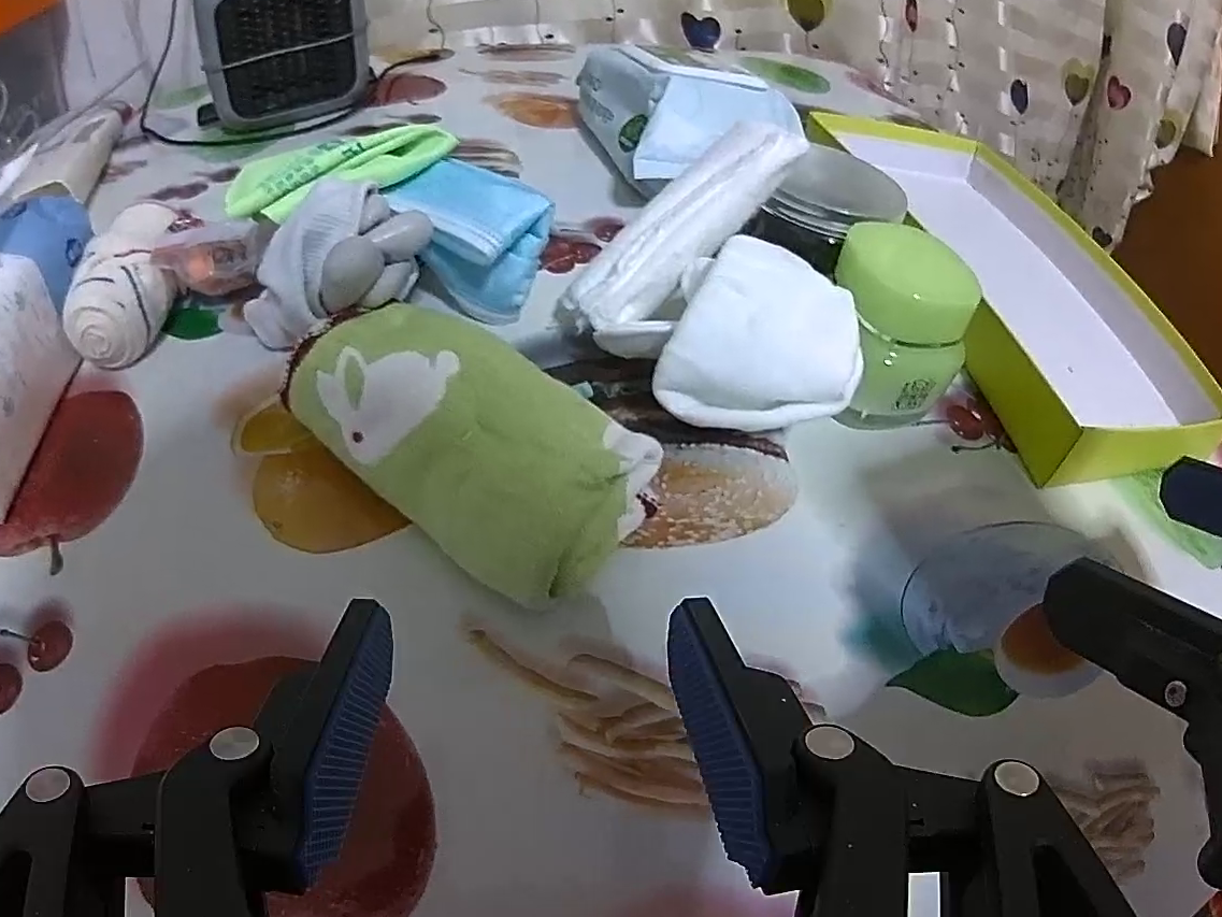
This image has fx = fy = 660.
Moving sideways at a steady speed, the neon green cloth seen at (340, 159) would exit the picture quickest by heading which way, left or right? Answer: left
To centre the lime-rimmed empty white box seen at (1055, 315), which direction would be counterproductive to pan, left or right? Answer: left
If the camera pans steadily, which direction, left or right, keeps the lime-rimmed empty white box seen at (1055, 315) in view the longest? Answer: right
